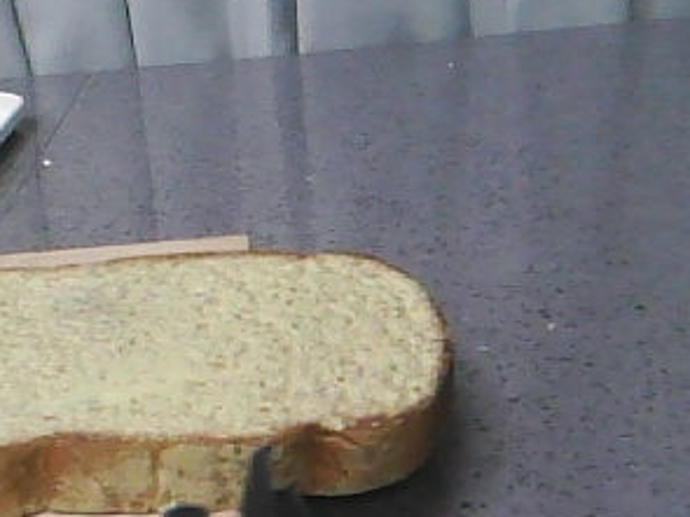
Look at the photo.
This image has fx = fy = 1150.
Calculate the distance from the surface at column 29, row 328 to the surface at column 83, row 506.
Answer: Around 7.1cm.
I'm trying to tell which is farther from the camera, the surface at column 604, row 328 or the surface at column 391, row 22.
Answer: The surface at column 391, row 22.
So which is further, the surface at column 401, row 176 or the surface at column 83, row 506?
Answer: The surface at column 401, row 176.
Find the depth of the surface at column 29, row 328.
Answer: Around 31.4cm.
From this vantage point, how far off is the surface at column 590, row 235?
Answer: Around 44.3cm.
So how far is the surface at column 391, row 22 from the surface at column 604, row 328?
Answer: Around 43.8cm.
